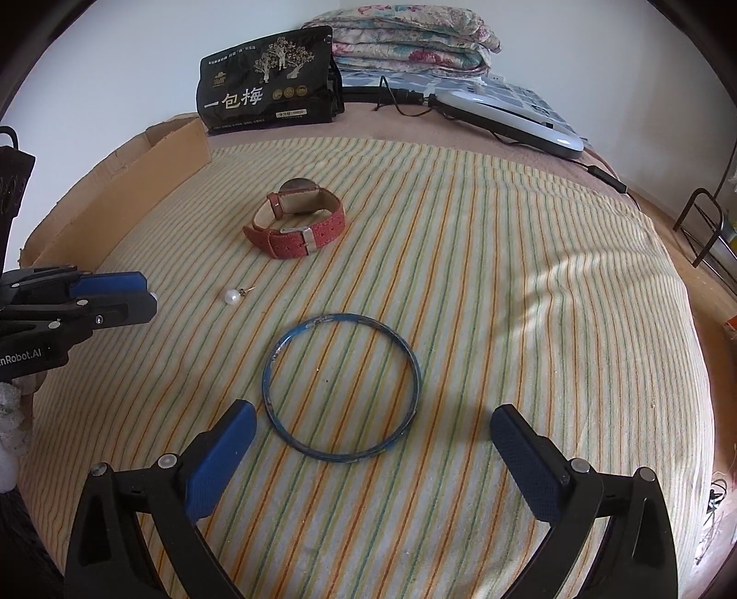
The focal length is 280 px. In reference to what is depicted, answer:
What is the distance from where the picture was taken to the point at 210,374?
4.85 inches

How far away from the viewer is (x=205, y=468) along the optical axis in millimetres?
64

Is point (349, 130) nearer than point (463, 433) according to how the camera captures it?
No

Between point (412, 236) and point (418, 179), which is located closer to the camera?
point (412, 236)

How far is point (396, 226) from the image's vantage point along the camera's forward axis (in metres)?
0.175

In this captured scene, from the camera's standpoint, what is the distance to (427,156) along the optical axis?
23.7 cm

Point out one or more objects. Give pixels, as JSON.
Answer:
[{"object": "thin blue bangle", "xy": [343, 317]}]

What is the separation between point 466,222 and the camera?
0.179m

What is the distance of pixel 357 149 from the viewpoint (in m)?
0.250

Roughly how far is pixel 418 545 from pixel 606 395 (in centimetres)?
12.3

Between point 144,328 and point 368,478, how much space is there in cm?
15.7

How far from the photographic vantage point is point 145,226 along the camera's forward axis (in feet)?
0.650

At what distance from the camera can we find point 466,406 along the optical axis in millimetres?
115

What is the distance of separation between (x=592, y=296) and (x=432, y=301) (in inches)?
4.54

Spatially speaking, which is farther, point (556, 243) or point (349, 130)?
point (349, 130)

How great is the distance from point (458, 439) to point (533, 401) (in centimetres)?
4.2

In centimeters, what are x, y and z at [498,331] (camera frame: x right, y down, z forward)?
(6.5, 0.6, 13.4)

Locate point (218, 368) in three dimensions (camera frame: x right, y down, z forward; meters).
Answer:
(-0.075, 0.024, 0.125)
